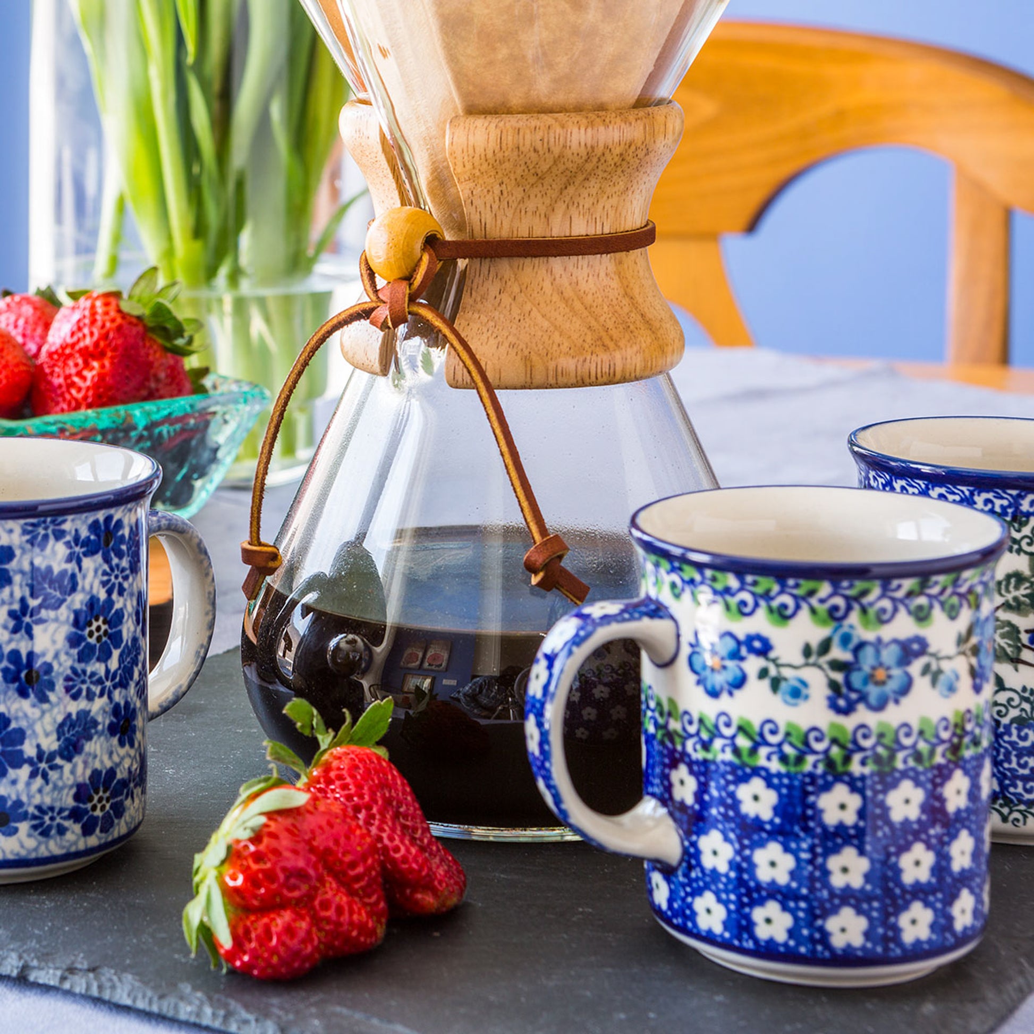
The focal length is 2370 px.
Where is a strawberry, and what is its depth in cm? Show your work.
Position in the image: (376, 807)
Edge pixels: (300, 698), (447, 911)
Apparent size = √((447 - 300)² + (911 - 698)²) = 259 px
Physical size ≈ 6.1 cm
Distance = focal length × physical size / apparent size = 2370 × 6.1 / 259 = 55.8 cm
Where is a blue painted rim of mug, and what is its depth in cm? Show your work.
Position in the image: (818, 566)
Edge pixels: (632, 537), (1001, 553)
Apparent size = √((1001 - 632)² + (553 - 537)²) = 369 px
Physical size ≈ 7.9 cm
Distance = focal length × physical size / apparent size = 2370 × 7.9 / 369 = 50.7 cm
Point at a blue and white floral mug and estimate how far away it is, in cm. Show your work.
Position in the image: (803, 727)
Edge pixels: (773, 487), (831, 983)
Apparent size = √((831 - 773)² + (983 - 487)²) = 499 px
Physical size ≈ 10.9 cm
Distance = focal length × physical size / apparent size = 2370 × 10.9 / 499 = 51.8 cm
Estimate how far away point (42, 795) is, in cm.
57.4
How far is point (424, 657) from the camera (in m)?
0.597
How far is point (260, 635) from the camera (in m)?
0.634
